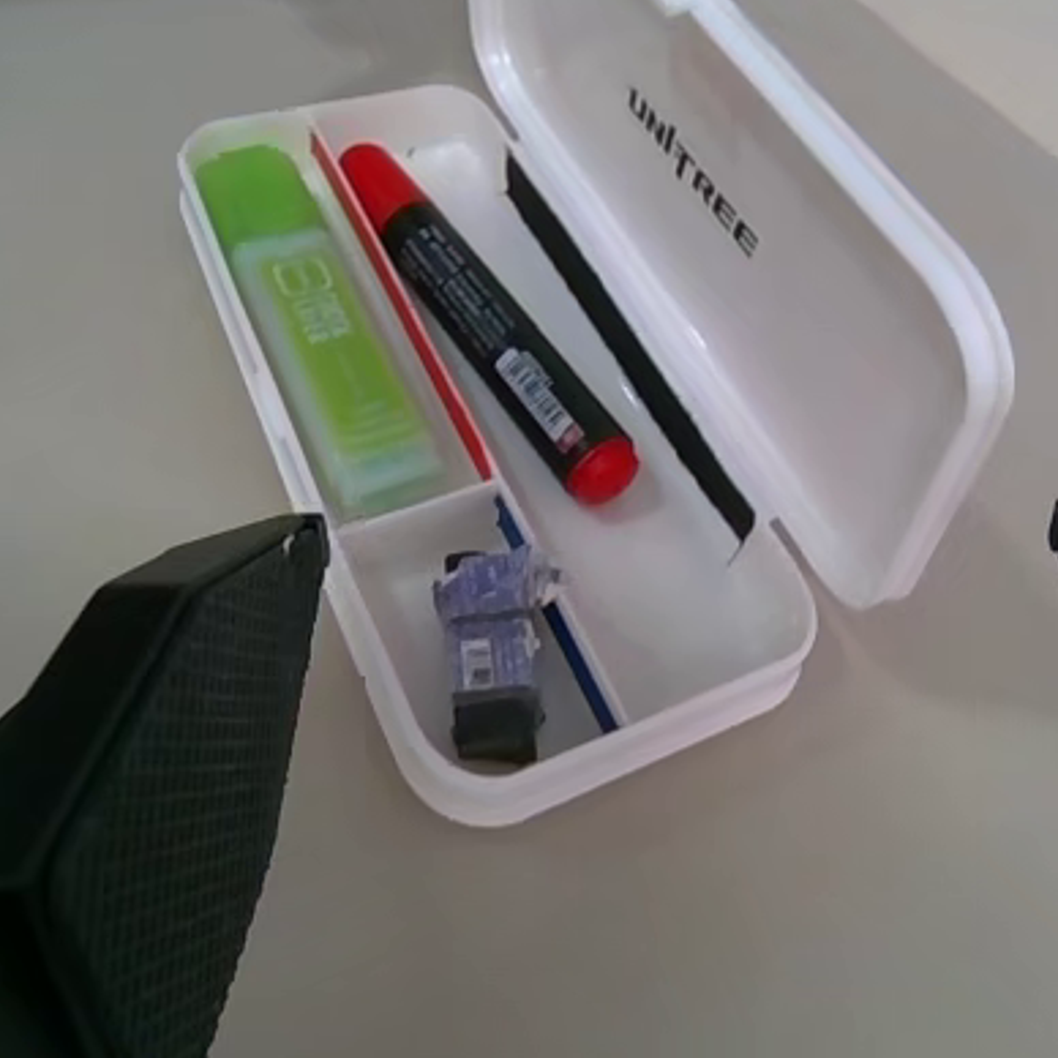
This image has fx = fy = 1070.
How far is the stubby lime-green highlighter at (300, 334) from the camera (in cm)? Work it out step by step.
Real span ≈ 2.4 cm
Edge pixels: (266, 350), (363, 306)
Span in the image = √((363 − 266)² + (350 − 306)²) = 107 px
Distance = focal length × real span / span in the image = 1070 × 2.4 / 107 = 24.0 cm
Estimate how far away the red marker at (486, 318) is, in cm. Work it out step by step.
Real span ≈ 1.7 cm
Edge pixels: (455, 344), (511, 300)
Span in the image = √((511 − 455)² + (344 − 300)²) = 71 px
Distance = focal length × real span / span in the image = 1070 × 1.7 / 71 = 25.6 cm
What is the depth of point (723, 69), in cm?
19.7
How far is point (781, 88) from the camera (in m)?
0.185
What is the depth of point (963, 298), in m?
0.156
